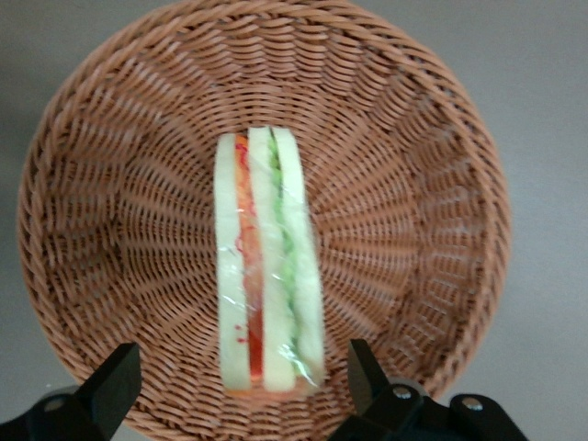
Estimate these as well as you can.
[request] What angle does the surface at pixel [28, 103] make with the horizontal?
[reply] approximately 0 degrees
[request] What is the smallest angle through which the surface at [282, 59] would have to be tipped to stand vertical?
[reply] approximately 24 degrees
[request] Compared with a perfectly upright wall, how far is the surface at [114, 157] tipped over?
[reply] approximately 35 degrees
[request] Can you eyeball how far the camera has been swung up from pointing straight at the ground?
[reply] approximately 9 degrees
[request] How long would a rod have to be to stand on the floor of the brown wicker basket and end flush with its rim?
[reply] approximately 0.047 metres
